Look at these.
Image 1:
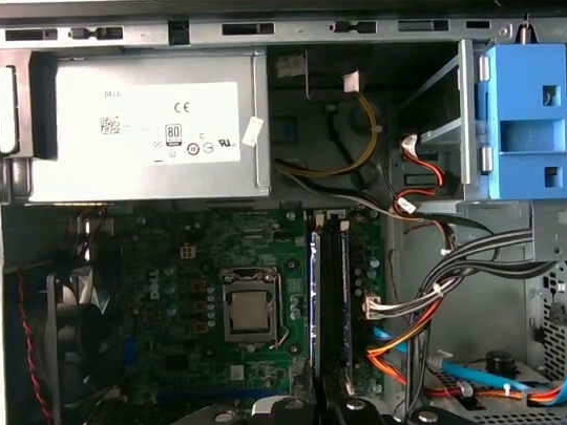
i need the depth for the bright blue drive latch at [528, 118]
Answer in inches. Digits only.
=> 8.4
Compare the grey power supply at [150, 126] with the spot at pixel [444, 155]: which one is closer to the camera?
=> grey power supply at [150, 126]
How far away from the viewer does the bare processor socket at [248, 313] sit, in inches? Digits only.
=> 14.3
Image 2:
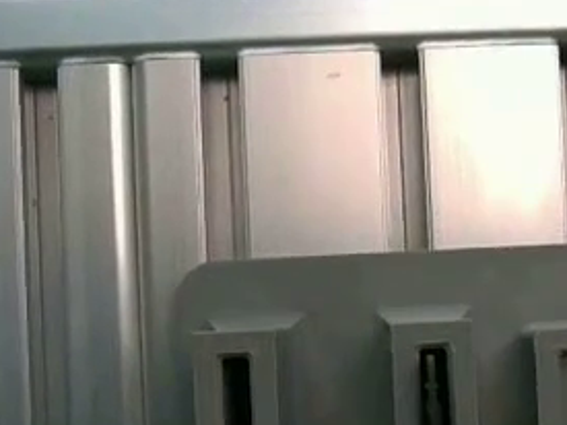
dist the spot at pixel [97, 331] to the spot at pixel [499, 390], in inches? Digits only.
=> 3.4
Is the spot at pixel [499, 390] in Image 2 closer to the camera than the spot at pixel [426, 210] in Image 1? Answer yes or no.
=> yes
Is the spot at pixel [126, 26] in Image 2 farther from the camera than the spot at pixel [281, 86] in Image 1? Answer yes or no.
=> no
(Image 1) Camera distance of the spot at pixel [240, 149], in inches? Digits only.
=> 8.9
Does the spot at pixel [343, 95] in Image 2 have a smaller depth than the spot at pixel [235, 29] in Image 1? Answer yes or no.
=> yes
